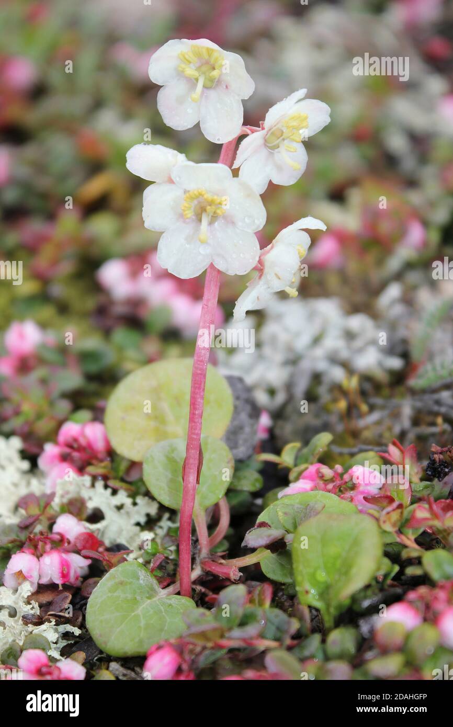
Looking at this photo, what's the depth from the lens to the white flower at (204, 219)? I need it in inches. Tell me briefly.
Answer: Roughly 6.7 inches.
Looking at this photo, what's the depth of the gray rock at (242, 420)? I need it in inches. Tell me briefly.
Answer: Roughly 8.9 inches.
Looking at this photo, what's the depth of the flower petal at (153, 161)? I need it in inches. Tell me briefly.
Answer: Roughly 6.8 inches.
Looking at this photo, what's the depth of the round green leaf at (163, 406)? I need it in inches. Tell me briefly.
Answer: Roughly 8.5 inches.
